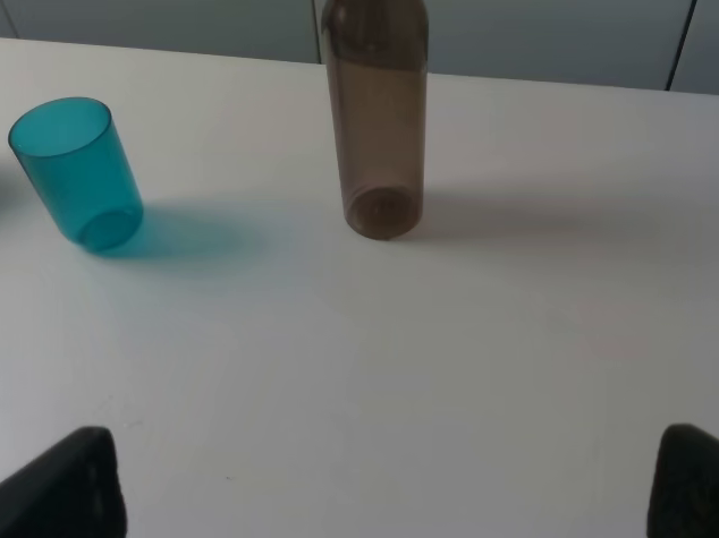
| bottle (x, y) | (375, 116) |
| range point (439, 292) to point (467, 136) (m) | 0.173 |
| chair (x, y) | chair not visible |
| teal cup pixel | (78, 170) |
